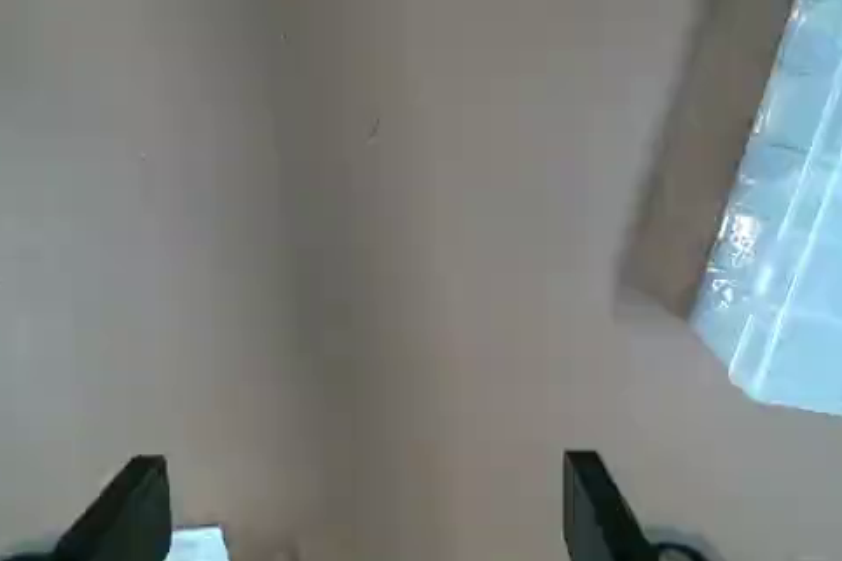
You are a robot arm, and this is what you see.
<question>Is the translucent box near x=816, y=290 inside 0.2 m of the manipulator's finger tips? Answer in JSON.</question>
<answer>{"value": false}</answer>
